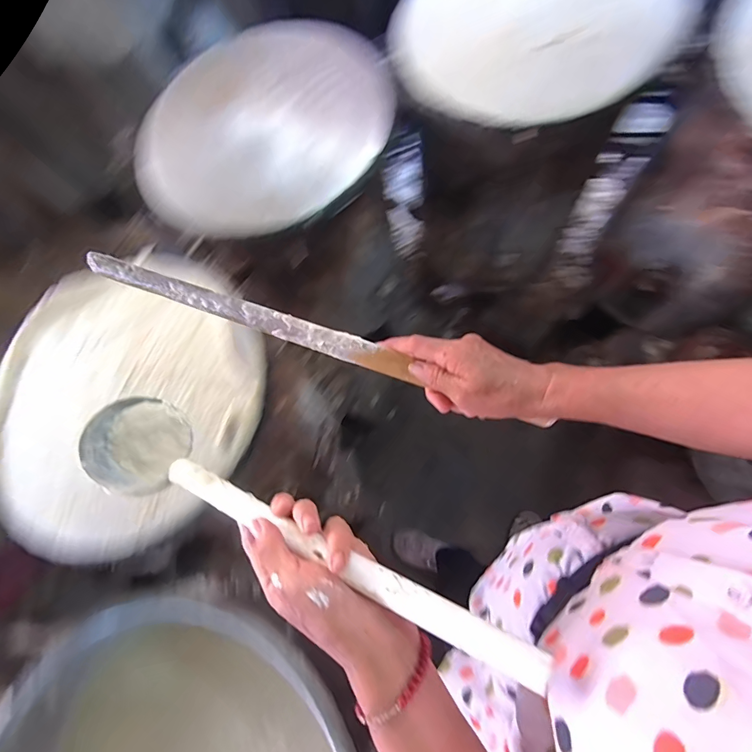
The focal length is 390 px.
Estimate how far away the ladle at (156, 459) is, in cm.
28.7
